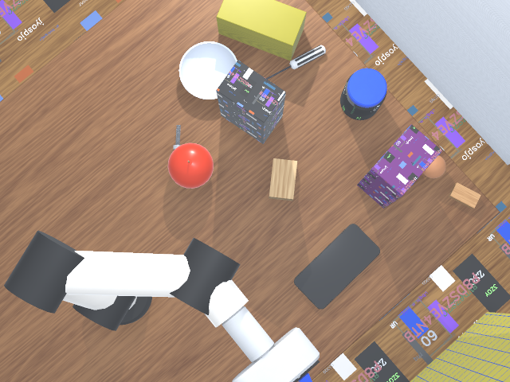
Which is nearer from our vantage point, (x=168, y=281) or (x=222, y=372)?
(x=168, y=281)

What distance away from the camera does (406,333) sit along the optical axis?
6.641 feet

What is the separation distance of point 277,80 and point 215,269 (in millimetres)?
455

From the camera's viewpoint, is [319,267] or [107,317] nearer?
[107,317]

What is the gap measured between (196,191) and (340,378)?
0.880 meters

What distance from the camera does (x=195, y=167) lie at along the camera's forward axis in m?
1.295

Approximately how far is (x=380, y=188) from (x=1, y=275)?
0.680 m

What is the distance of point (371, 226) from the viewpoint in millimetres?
1353

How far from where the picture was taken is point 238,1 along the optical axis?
1.319 m

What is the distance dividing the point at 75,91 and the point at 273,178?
15.67 inches

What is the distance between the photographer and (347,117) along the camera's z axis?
138.0 cm

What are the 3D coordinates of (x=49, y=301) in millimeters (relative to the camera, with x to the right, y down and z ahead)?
(-276, 148, 1018)

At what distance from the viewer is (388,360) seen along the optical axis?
2.015m

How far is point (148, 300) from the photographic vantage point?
1.304 m

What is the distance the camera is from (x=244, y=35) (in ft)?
4.443

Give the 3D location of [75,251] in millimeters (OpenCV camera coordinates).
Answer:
(-251, 84, 1059)

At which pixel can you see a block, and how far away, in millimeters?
(283, 179), 1339 millimeters

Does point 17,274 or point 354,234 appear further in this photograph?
point 354,234
